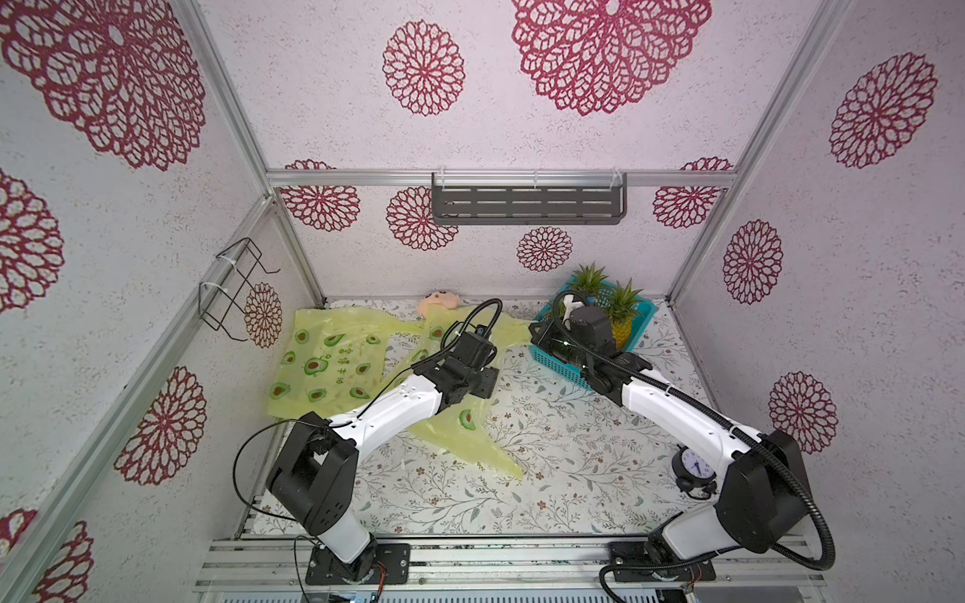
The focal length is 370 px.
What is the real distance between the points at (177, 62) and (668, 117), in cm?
100.6
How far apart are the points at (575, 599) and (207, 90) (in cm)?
125.7
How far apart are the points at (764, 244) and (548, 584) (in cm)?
91.0
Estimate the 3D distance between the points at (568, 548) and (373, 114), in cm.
104.4
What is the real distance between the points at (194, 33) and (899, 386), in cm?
139.5
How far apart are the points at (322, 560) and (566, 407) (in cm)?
64.9
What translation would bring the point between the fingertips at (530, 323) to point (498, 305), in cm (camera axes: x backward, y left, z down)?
8.5, 7.5, -3.3
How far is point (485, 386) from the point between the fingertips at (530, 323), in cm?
17.2
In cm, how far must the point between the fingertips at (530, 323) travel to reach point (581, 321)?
21.4
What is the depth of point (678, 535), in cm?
62.6
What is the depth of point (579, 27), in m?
0.730
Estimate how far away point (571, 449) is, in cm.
91.8
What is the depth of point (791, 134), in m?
0.812
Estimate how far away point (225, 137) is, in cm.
83.4
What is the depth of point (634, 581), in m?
0.735
